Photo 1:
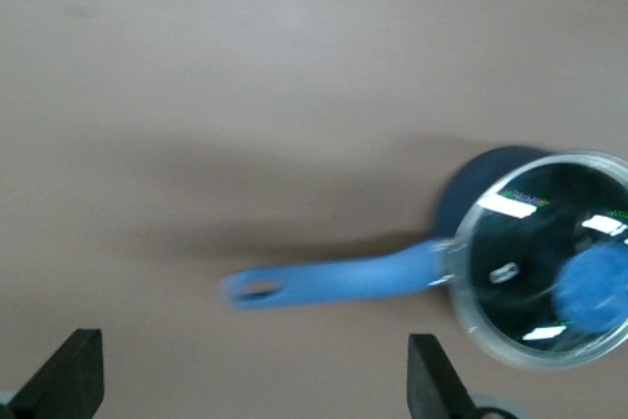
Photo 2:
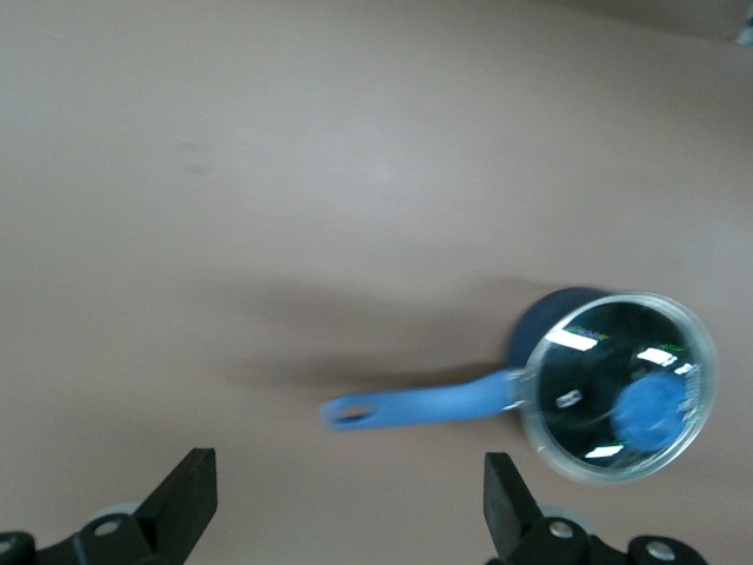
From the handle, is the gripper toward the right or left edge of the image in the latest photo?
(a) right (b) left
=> (b)
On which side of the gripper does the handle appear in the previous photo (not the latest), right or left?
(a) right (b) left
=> (a)
